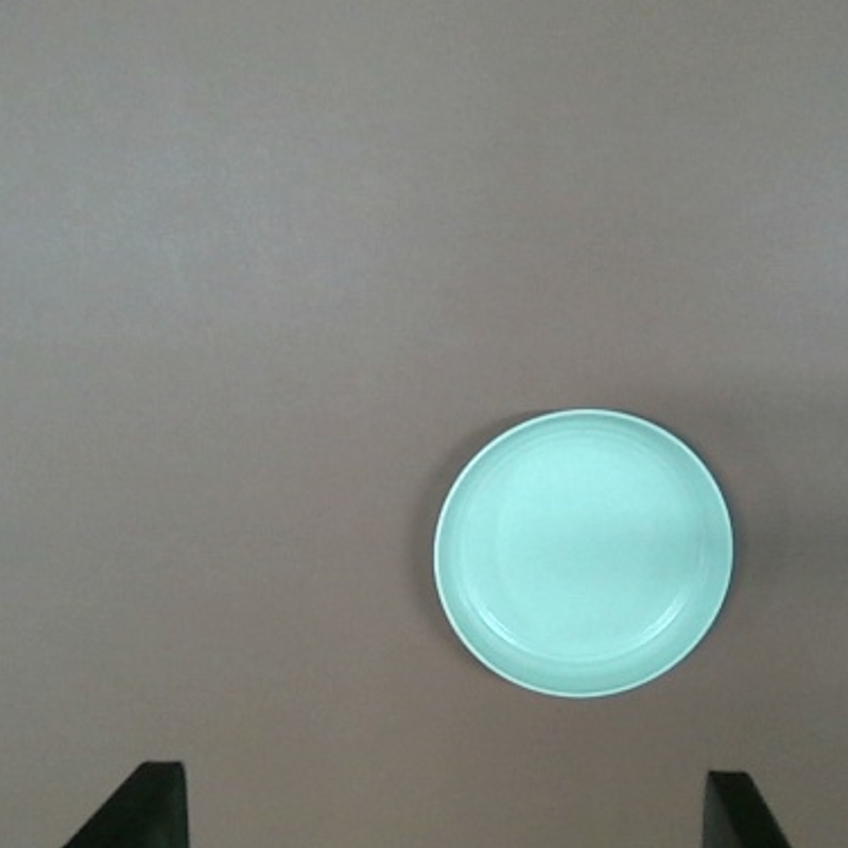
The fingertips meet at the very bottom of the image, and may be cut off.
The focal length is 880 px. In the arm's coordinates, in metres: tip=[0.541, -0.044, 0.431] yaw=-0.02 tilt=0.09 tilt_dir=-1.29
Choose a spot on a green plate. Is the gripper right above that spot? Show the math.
Green plate: pixel (582, 534)
Going straight down, the gripper lands at: (470, 472)
Gap right in the image: about 0.075 m
Gap up in the image: about -0.049 m
Image right, in the arm's axes = (cos(yaw), sin(yaw)) = (cos(-0.02), sin(-0.02)) = (1.000, -0.020)
Image up, in the arm's axes = (-sin(yaw), cos(yaw)) = (0.020, 1.000)
Move = gap right * image right + gap up * image up = 0.075 * (1.000, -0.020) + (-0.049) * (0.020, 1.000) = (0.074, -0.051) m
New position = tip + move = (0.541, -0.044) + (0.074, -0.051) = (0.615, -0.095) m
Distance to move = sqrt(0.074^2 + (-0.051)^2) = 0.090 m
Lined up (within 0.02 m)? 0.090 >= 0.02, so no
